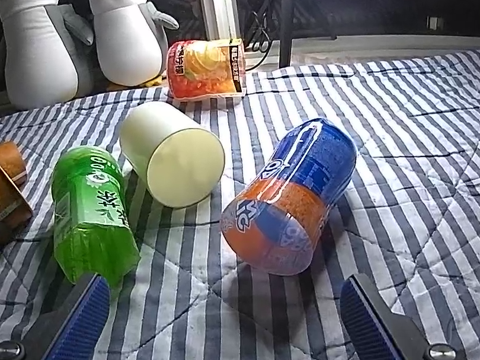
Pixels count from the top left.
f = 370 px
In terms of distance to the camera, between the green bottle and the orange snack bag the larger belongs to the orange snack bag.
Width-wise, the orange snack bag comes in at 102 millimeters.
